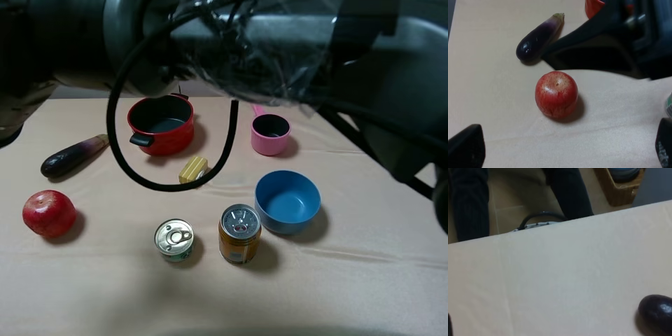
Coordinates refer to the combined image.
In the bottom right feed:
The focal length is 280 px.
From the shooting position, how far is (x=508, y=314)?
35.2 cm

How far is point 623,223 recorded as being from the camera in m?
0.440

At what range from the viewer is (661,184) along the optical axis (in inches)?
37.52

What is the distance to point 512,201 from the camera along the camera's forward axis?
1275mm

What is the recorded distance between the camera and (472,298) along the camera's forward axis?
1.182 ft

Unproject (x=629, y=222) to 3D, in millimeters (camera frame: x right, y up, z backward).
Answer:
(106, 45, -441)

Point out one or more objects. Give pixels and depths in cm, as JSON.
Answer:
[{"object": "basket", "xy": [608, 186], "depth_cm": 129.7}]

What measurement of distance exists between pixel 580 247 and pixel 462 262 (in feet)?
0.546

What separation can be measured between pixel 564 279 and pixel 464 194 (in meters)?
0.655

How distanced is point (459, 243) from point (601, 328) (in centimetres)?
22.7

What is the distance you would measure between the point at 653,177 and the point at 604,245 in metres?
0.675

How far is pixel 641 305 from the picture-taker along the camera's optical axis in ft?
1.126

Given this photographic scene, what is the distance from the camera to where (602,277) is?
38.7 centimetres

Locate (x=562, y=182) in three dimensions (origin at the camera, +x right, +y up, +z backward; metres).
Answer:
(0.007, 0.224, -0.932)

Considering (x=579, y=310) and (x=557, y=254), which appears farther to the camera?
(x=557, y=254)

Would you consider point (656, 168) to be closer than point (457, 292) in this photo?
No

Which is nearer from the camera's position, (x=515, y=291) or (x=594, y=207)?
(x=515, y=291)

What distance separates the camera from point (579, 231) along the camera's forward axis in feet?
1.403
